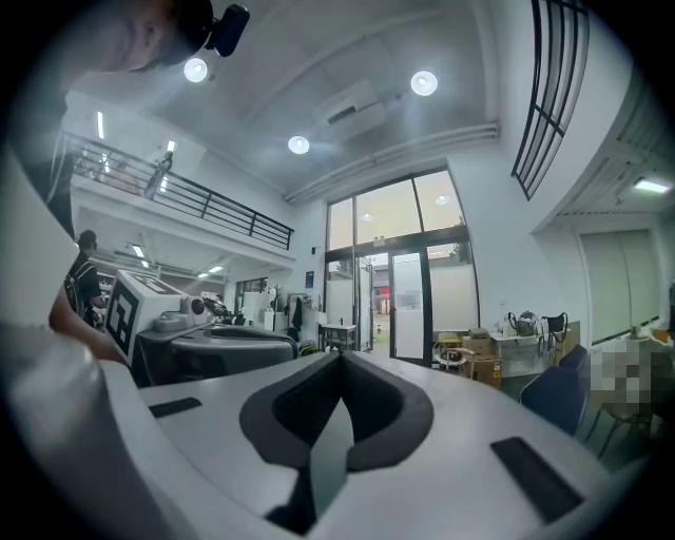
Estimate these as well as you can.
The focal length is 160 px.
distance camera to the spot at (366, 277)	493 cm.
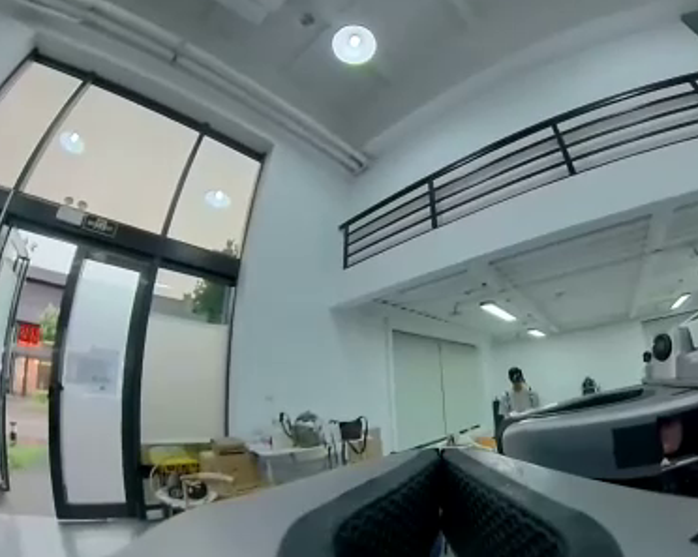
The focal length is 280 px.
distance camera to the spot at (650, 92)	181 cm.
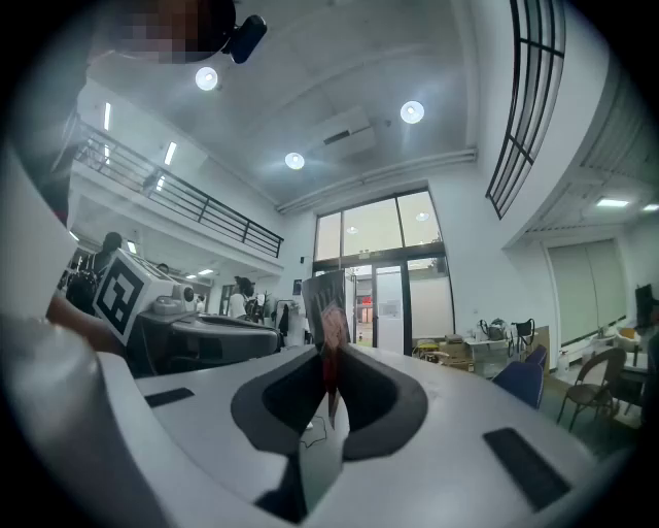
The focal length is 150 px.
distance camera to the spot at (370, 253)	459 cm.
